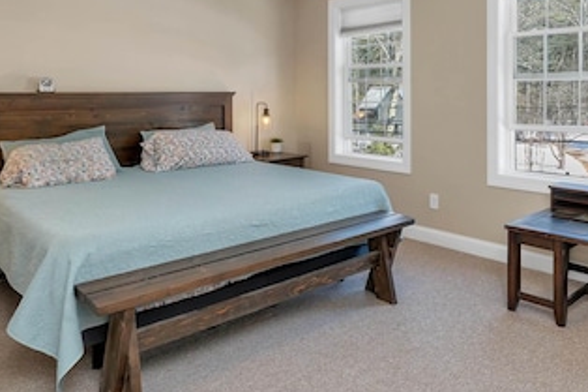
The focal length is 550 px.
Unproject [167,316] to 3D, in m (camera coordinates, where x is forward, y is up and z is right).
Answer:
(2.84, -0.56, -0.58)

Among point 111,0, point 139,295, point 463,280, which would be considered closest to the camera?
point 139,295

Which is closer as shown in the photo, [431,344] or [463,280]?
[431,344]

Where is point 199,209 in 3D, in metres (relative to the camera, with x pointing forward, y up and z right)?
(3.11, -0.06, -0.49)

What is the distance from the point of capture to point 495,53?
3.94m

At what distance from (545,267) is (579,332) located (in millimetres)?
1053

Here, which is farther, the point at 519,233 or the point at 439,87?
the point at 439,87

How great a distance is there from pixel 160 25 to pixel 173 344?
2940 millimetres

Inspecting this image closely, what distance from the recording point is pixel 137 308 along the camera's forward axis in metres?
2.46

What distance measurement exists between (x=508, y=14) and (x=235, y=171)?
96.1 inches

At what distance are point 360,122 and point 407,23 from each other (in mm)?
1186

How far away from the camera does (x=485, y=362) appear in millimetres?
2683

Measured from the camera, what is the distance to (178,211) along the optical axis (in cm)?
307

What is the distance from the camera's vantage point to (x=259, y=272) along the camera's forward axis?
3.03m

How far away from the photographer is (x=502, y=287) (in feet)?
11.8

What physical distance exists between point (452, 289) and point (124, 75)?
3.18 meters

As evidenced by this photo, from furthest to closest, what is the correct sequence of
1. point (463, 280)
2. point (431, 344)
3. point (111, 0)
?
point (111, 0) > point (463, 280) > point (431, 344)

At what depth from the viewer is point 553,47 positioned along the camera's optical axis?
3.70 metres

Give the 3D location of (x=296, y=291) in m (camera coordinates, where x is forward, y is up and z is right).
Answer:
(3.06, -0.51, 0.04)

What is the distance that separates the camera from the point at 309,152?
229 inches

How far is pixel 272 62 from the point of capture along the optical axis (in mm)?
5668

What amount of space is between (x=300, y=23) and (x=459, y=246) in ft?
9.55
